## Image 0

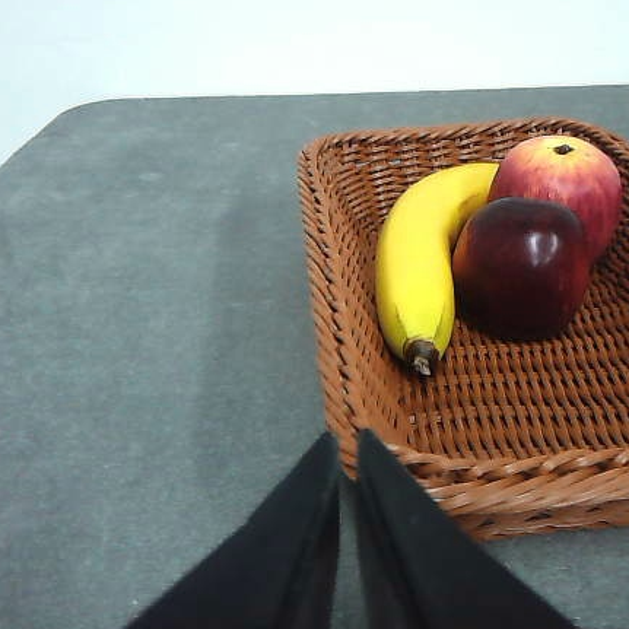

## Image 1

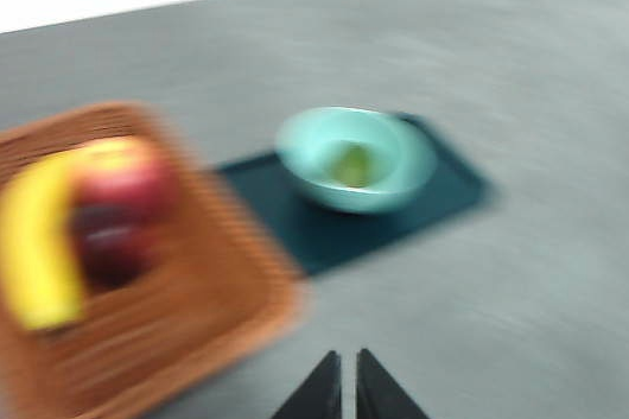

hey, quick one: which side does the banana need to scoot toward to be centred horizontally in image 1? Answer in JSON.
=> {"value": "right"}
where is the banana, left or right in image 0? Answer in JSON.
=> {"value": "right"}
